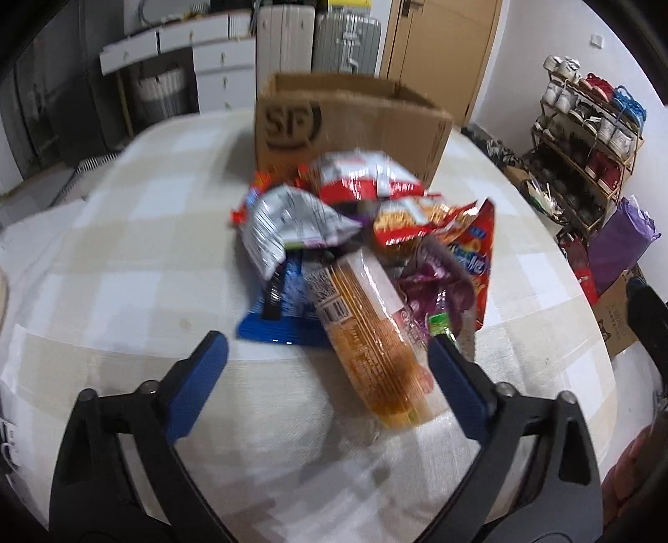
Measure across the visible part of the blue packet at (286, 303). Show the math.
Real size ≈ 6.7 cm
Edges: (283, 343), (292, 251)
Size in pixels = √((292 - 283)² + (343 - 251)²) = 92 px
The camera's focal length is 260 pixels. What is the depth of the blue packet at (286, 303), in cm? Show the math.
Distance from the camera = focal length × real size / size in pixels = 260 × 6.7 / 92 = 18.9 cm
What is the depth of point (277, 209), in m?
0.18
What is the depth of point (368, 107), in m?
0.24
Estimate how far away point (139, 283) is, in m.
0.21
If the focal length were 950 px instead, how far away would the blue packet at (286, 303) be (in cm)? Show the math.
Distance from the camera = focal length × real size / size in pixels = 950 × 6.7 / 92 = 69.2 cm
